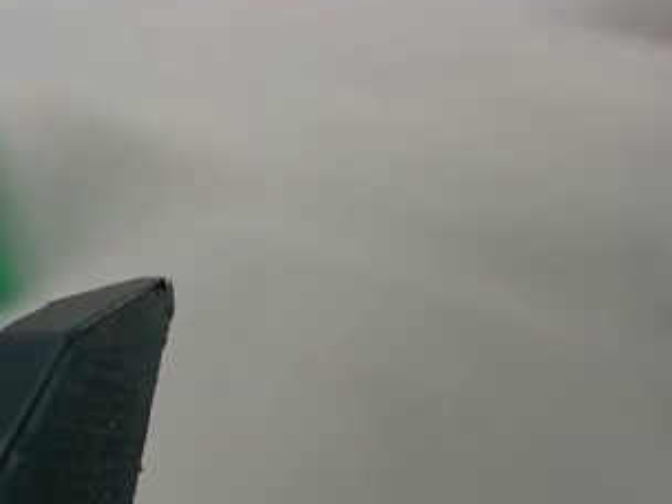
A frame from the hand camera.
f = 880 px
Q: In this picture, how far from the camera is the surface at x=32, y=290, in m?
A: around 0.165 m
Q: Say which is more distant from the camera: the surface at x=51, y=370 or the surface at x=140, y=319.
A: the surface at x=140, y=319
Q: Compute the depth of the surface at x=85, y=441 in camera coordinates. Report lengths in m.
A: around 0.076 m
Q: What is the distance between the camera and the surface at x=100, y=445, in m?
A: around 0.080 m
